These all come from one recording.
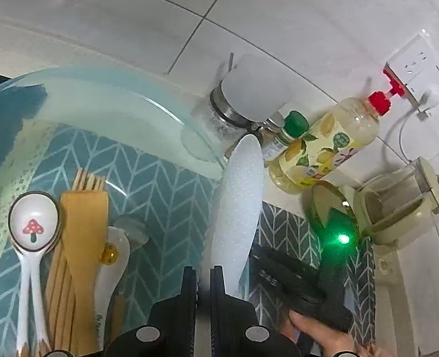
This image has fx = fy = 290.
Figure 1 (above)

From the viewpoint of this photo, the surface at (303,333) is 27.0 centimetres away.
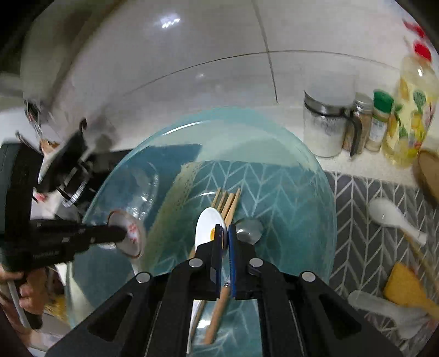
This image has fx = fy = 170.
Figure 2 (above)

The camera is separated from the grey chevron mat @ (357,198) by 18.5 centimetres.
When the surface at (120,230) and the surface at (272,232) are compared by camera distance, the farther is the surface at (272,232).
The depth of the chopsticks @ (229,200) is 23.9 centimetres.
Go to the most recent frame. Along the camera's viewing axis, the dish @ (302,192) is 22.0 centimetres out.
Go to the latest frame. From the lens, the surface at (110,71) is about 30.8 centimetres away.
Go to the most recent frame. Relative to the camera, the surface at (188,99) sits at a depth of 35.3 centimetres.
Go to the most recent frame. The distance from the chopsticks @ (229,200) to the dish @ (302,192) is 10.5 centimetres.
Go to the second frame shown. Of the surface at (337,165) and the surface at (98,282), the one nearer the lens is the surface at (98,282).
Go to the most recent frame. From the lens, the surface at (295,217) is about 20.4 centimetres away.
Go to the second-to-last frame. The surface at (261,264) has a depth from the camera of 27.3 centimetres.
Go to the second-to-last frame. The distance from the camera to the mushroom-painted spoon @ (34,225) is 22.1 centimetres.
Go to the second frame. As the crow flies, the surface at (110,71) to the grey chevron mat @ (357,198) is 63.1 centimetres.
